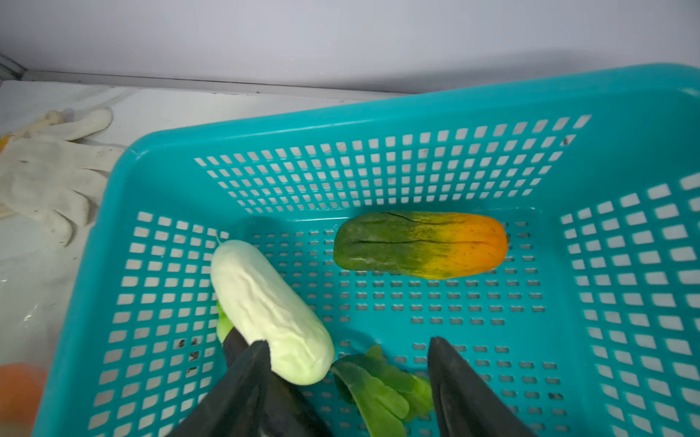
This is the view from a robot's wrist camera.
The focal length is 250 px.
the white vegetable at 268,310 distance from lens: 7.1in
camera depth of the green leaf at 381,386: 7.1in
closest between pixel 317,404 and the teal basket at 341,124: The teal basket at 341,124
